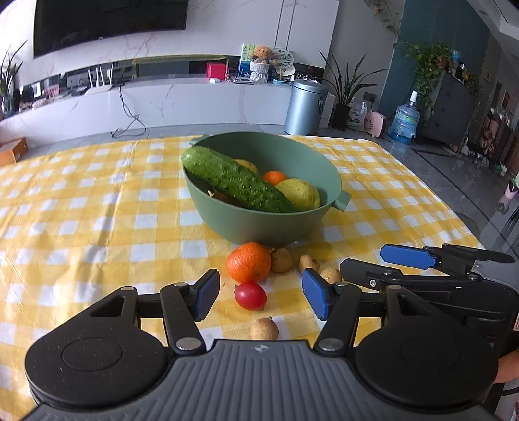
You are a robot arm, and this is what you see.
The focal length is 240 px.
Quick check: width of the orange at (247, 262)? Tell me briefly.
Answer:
Best guess: 4.4 centimeters.
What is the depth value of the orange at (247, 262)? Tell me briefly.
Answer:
Around 22.9 centimeters.
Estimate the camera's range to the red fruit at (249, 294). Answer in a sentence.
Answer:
It's roughly 22.0 centimeters from the lens.
